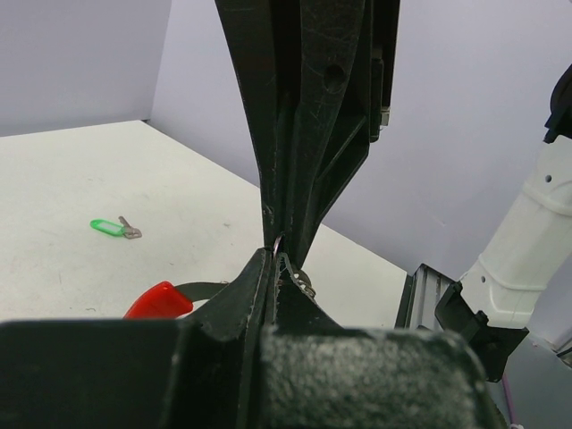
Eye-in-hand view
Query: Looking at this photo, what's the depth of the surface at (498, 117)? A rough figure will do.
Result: 59 centimeters.
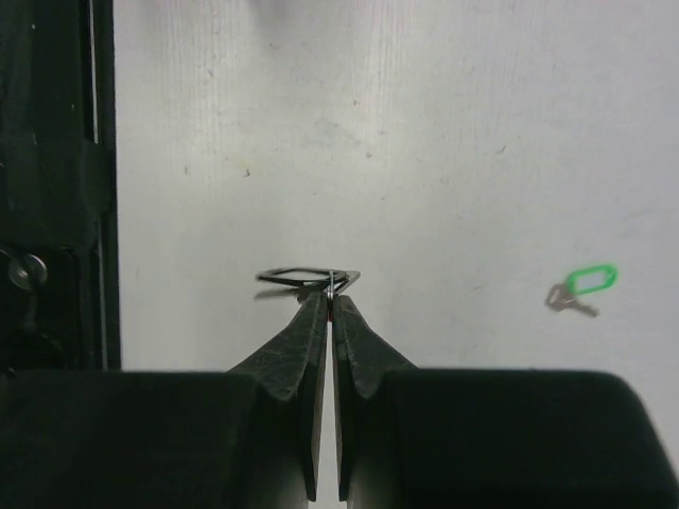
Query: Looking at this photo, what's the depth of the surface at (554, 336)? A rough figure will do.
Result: 39 centimeters.
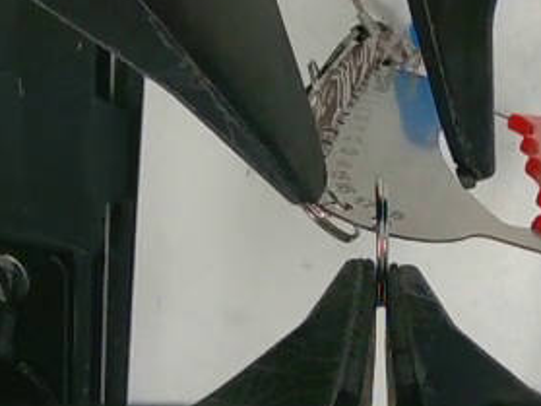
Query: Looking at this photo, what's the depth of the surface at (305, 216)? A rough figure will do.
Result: 39 centimeters.
